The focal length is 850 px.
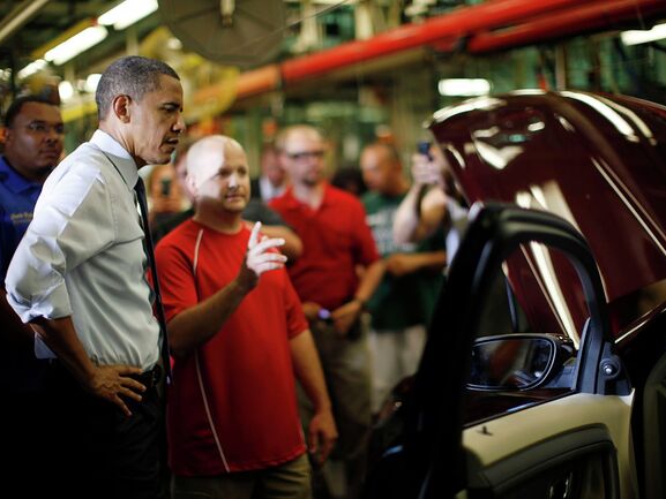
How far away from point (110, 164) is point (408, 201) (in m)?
3.21

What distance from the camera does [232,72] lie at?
27.9 ft

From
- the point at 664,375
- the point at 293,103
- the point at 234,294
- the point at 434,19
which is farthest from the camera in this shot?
the point at 293,103

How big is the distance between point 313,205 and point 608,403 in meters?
3.07

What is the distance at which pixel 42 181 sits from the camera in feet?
8.79

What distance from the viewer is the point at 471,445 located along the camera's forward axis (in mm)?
1841

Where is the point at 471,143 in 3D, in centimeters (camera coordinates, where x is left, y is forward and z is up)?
(-52, 316, 40)

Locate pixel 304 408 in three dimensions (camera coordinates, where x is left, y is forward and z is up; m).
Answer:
(0.16, 4.57, -0.86)

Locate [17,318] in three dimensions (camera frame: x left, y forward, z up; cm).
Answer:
(93, 252, -21)

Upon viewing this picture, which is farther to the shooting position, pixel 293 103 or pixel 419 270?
pixel 293 103

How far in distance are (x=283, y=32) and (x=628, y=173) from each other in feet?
5.21

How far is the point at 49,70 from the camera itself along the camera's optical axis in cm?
300

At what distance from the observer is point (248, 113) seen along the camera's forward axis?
1162 centimetres

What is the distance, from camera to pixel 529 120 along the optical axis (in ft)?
10.6

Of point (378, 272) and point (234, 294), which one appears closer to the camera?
point (234, 294)

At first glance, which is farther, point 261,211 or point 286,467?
point 261,211

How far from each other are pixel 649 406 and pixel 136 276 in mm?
1444

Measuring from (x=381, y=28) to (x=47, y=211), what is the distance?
6475 mm

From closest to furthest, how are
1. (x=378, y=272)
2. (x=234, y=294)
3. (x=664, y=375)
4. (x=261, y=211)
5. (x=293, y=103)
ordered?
1. (x=664, y=375)
2. (x=234, y=294)
3. (x=261, y=211)
4. (x=378, y=272)
5. (x=293, y=103)

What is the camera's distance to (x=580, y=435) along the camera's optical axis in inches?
80.9

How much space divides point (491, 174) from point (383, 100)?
32.0 feet

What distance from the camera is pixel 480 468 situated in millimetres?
1804

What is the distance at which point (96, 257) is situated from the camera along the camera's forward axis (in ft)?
7.42
